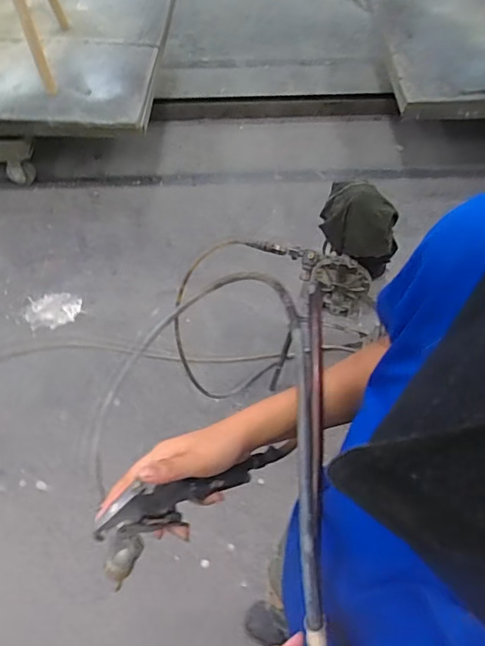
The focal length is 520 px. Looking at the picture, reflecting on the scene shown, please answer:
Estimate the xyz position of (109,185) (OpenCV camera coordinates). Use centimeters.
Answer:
(-56.7, -58.7, 219.4)

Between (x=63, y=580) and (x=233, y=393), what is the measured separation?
0.695 metres

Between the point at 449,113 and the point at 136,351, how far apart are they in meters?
1.538

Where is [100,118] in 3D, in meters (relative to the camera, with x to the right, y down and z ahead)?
(-0.499, -0.717, 1.805)

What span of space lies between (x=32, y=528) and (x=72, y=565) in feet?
0.495

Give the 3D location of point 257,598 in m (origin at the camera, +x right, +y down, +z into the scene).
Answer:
(0.039, 0.718, 1.340)

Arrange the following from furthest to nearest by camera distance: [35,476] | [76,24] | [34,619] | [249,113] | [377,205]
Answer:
[249,113] > [76,24] > [35,476] > [34,619] > [377,205]

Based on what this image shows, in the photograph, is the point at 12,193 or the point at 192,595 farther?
the point at 12,193

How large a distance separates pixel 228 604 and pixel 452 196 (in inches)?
73.81

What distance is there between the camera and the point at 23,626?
52.60 inches

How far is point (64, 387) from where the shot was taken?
1.689 meters

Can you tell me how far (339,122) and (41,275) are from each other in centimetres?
159.7

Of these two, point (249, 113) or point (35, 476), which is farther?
point (249, 113)

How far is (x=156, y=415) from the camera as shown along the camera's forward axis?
1.615 meters

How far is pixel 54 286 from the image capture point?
6.188 ft

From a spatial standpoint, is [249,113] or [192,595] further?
[249,113]

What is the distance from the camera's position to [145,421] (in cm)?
160.5

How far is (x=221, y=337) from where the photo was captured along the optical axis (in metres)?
1.877

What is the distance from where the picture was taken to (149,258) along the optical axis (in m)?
1.991

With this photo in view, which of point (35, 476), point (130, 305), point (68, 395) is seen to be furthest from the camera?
point (130, 305)

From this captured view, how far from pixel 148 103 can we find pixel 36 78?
410mm

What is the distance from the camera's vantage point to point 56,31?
79.80 inches

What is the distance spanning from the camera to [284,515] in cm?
143.6
